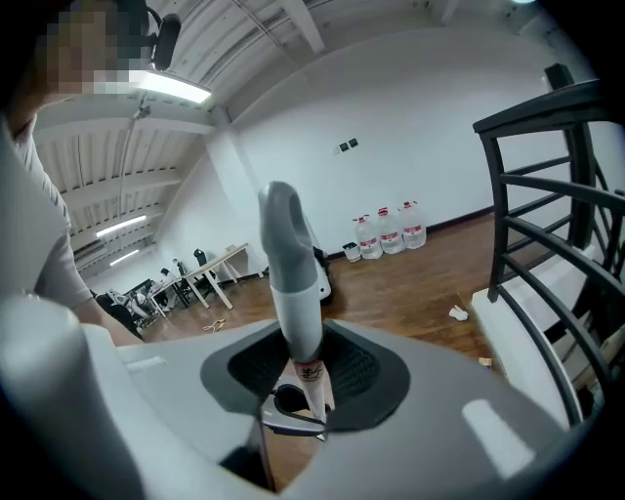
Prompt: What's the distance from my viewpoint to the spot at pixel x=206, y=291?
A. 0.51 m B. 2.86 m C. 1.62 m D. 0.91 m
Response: B

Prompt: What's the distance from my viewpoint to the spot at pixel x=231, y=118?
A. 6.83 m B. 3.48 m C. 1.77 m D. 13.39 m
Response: C

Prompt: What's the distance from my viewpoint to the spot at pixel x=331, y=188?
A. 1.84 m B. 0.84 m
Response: A

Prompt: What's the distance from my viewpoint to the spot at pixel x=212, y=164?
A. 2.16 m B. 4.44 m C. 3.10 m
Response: A

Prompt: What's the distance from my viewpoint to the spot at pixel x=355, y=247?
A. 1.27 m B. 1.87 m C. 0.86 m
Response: B

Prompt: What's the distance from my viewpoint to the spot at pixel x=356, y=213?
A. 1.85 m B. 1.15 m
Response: A

